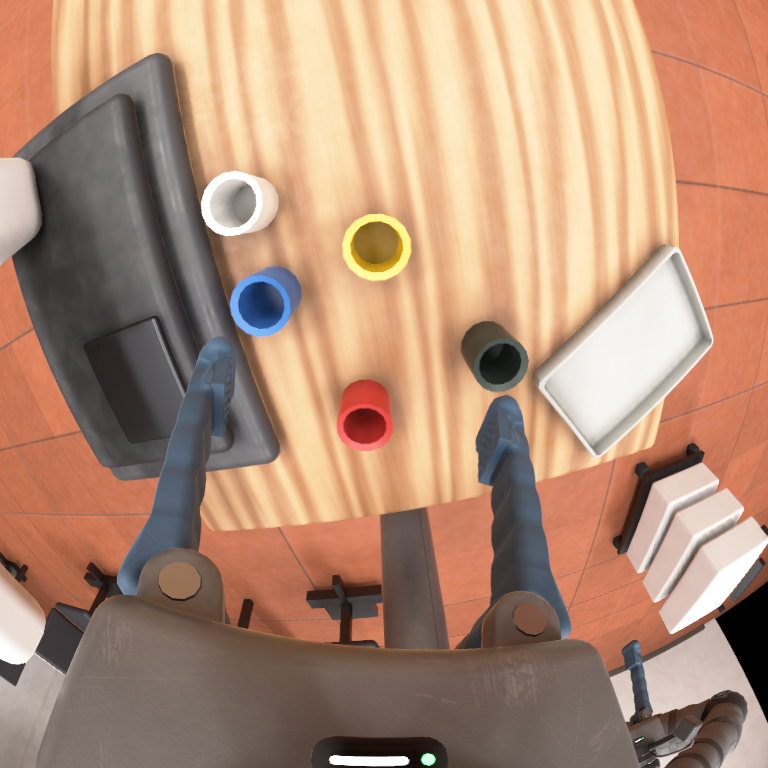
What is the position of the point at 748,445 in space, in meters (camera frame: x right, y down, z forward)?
(2.691, 0.454, 1.706)

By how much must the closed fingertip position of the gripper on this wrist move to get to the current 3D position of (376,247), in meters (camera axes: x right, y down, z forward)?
(0.001, -0.174, 0.254)

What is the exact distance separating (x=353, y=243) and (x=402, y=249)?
7.9 centimetres

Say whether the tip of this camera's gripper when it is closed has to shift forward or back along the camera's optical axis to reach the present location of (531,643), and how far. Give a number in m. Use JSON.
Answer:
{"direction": "back", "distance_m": 0.115}

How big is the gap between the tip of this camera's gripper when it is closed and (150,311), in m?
0.335

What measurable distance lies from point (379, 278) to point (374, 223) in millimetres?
94

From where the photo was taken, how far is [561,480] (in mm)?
1661

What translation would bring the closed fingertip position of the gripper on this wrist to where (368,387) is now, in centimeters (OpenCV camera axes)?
(-1.0, 0.0, 30.7)

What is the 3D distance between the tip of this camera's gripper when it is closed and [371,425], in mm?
341

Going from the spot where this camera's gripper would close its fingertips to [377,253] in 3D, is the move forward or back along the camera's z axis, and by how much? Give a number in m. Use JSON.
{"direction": "forward", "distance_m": 0.258}

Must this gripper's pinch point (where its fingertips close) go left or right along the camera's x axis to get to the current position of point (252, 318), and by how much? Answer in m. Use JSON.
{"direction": "left", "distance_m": 0.147}

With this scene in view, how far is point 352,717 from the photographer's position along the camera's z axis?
0.120 feet

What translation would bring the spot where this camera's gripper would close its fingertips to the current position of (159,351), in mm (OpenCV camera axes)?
(-253, -43, 196)

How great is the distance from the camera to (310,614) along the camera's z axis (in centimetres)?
216.7

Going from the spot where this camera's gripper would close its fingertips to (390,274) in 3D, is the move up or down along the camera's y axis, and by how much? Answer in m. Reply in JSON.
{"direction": "up", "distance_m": 0.121}

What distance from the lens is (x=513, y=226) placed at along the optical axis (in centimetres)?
42.0

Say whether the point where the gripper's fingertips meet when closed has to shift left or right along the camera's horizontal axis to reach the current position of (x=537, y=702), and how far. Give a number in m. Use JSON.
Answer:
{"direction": "right", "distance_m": 0.036}

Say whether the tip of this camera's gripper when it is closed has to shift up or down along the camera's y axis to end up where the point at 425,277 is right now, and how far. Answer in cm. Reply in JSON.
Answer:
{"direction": "up", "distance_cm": 14.0}

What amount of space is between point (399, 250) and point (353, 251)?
53 mm

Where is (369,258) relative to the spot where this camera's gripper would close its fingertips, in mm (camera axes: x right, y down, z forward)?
(-8, -161, 260)
